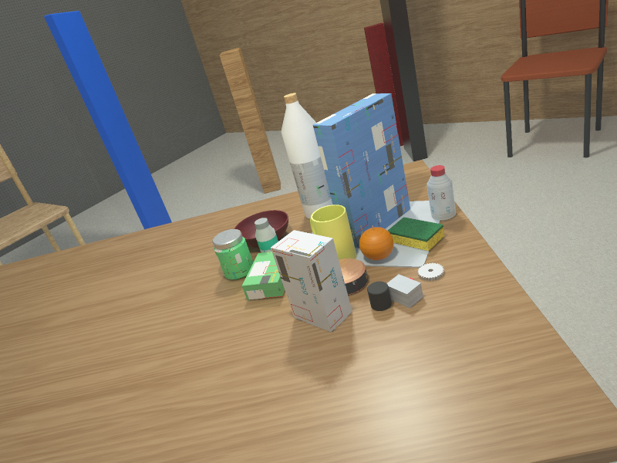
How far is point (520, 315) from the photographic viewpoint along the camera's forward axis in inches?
29.22

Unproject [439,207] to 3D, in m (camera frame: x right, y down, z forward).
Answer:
(0.288, -0.053, 1.035)

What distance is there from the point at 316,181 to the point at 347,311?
420 mm

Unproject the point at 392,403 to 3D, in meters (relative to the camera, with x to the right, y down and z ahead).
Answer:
(0.118, 0.240, 0.656)

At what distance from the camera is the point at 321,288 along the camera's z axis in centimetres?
78.0

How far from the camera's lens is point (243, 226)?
3.958ft

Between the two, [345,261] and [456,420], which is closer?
[456,420]

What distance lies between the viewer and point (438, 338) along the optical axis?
29.25 inches

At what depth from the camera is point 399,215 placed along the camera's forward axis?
1.107 metres

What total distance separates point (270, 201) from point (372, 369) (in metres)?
0.767

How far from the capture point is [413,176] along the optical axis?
1300mm

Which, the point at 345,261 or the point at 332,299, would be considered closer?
the point at 332,299

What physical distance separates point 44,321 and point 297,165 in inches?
27.70

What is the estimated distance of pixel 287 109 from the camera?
3.645 ft

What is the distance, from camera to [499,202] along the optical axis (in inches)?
89.54

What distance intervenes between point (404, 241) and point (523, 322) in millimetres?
315

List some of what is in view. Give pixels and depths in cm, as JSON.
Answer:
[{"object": "bottle", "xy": [264, 234], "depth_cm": 104.6}, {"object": "jar", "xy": [233, 254], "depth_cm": 101.8}, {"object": "mug", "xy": [335, 229], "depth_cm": 94.3}, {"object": "block", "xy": [405, 291], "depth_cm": 81.7}]
